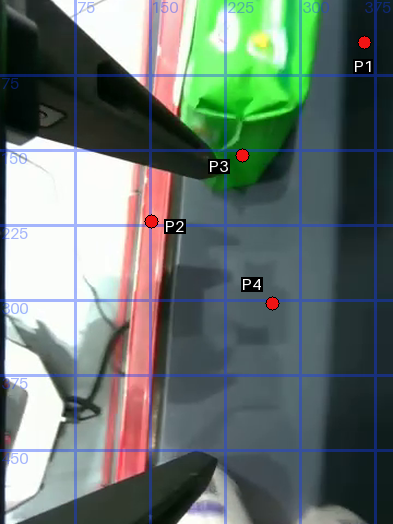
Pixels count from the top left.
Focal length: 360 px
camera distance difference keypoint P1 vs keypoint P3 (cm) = 9.6
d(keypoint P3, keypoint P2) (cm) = 8.9
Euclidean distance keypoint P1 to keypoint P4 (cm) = 24.2
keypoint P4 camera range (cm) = 28.5
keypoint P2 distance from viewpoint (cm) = 28.4
